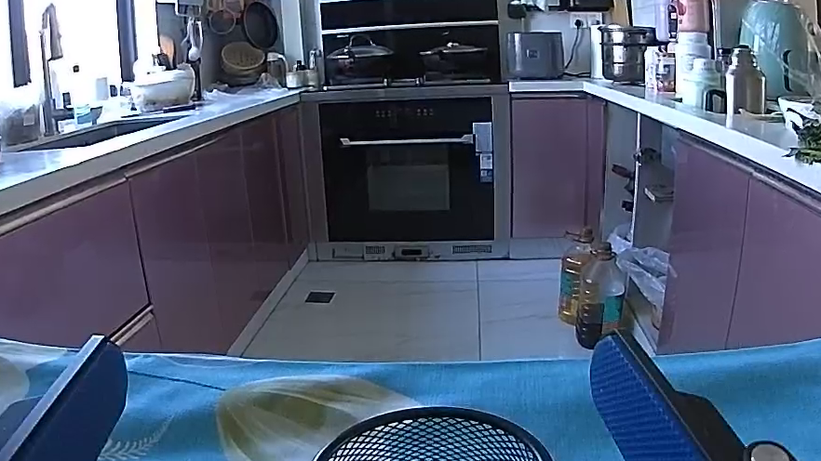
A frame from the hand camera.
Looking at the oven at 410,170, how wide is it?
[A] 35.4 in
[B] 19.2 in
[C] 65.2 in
[A] 35.4 in
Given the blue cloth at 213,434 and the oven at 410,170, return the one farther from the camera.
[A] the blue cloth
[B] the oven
[B] the oven
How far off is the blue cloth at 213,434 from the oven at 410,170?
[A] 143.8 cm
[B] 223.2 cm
[B] 223.2 cm
